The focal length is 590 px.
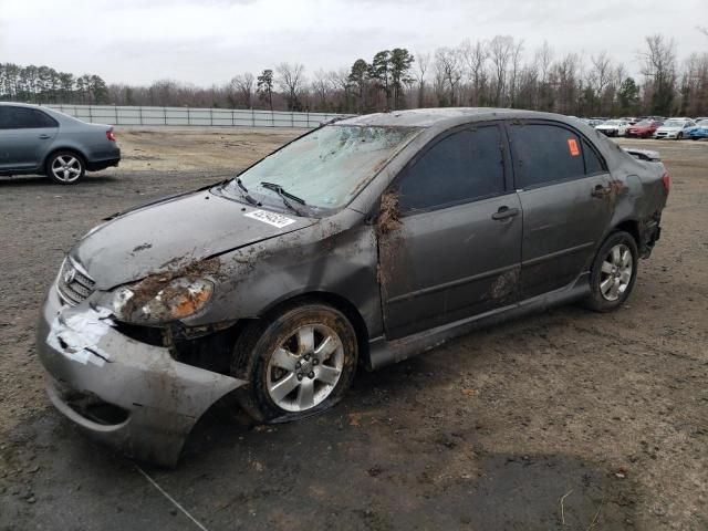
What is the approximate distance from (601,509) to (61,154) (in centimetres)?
1117

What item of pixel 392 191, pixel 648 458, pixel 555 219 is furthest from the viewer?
pixel 555 219

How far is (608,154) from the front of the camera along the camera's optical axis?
4668 millimetres

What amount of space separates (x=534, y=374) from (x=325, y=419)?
55.9 inches

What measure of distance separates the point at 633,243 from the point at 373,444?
10.1 ft

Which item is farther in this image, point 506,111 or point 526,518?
point 506,111

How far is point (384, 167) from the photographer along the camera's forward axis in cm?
347

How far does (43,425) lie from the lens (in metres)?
3.07

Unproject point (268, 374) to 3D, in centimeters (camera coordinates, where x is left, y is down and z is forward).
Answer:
(43, 54, 296)

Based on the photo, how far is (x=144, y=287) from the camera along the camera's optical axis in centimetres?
274

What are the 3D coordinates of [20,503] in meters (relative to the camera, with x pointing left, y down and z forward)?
(1.40, 1.00, 2.48)

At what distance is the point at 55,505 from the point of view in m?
2.48

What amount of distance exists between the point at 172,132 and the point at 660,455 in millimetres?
37824

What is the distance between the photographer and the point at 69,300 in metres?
2.99

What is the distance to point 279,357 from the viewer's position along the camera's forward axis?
9.77ft

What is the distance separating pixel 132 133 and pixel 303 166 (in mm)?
33572

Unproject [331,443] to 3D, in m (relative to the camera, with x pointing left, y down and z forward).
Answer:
(0.11, 0.89, 2.97)

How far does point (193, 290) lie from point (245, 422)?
2.71 feet

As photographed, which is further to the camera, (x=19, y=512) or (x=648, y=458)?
(x=648, y=458)

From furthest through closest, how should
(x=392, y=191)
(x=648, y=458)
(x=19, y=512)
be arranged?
(x=392, y=191) → (x=648, y=458) → (x=19, y=512)

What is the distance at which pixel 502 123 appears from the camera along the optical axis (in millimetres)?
4043

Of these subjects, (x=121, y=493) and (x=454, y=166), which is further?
(x=454, y=166)

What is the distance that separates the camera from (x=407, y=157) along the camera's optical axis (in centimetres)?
352
